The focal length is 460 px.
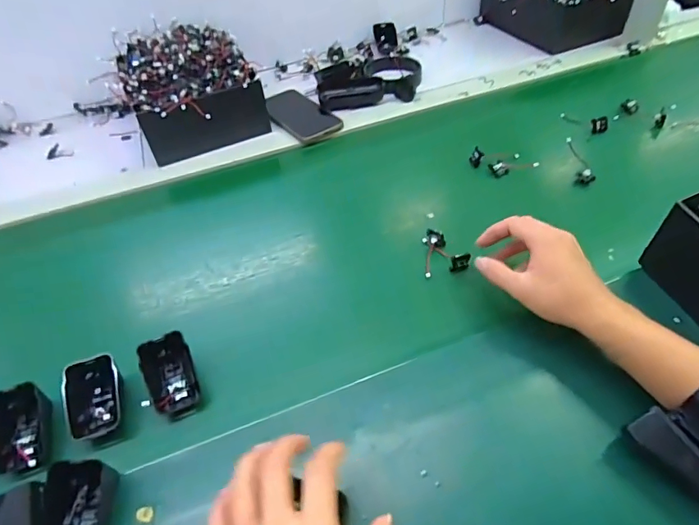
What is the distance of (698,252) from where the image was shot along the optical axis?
41.2 cm

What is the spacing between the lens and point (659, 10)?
2.647 ft

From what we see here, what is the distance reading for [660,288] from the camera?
1.520 ft

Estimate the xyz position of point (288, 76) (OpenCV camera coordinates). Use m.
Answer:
(-0.117, -0.355, 0.874)

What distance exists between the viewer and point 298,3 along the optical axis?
4.714 feet

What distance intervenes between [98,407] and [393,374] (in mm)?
272

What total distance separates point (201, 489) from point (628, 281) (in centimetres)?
47.2

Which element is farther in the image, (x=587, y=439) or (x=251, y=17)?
(x=251, y=17)

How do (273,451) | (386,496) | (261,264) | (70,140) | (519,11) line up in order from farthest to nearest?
1. (519,11)
2. (70,140)
3. (261,264)
4. (386,496)
5. (273,451)

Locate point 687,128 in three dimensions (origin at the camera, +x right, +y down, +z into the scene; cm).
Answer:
(48.9, -19.4, 66.3)

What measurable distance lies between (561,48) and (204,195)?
27.90 inches

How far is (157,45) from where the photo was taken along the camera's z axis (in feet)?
2.38

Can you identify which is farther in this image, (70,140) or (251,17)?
(251,17)

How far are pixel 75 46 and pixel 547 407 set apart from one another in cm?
156.0

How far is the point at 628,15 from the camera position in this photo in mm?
829

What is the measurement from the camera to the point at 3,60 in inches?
49.97

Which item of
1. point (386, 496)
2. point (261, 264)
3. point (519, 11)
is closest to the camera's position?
point (386, 496)

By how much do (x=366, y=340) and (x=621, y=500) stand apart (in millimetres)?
257

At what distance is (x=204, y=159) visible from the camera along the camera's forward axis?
28.34 inches

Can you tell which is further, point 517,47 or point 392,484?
point 517,47

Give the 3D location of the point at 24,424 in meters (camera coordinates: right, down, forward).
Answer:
(-0.290, 0.145, 0.409)

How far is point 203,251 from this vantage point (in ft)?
2.81

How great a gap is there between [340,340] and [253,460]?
206 mm
